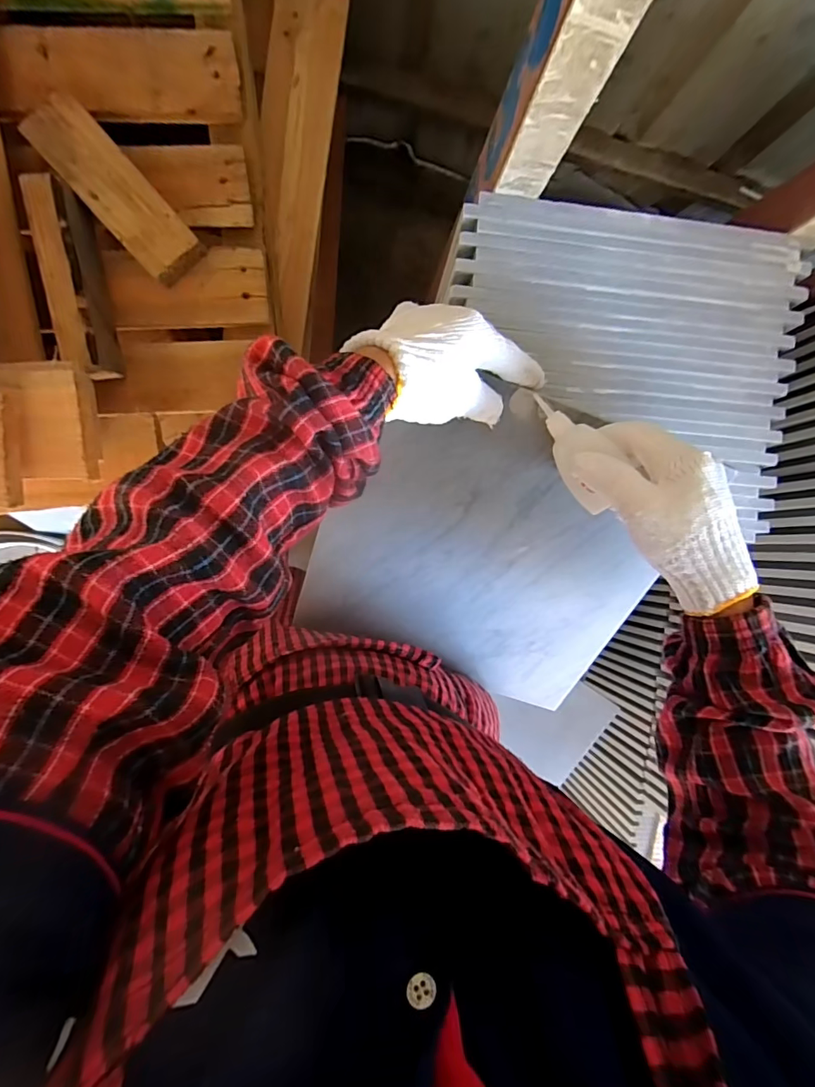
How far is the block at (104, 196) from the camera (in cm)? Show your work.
Edge pixels: (39, 105), (185, 272)
Actual size ~ 22.4 cm
Apparent size = sqrt((185 - 39)**2 + (272 - 105)**2) = 222 px
Focal length ~ 470 px
Depth = focal length * actual size / apparent size = 470 * 22.4 / 222 = 47.4 cm
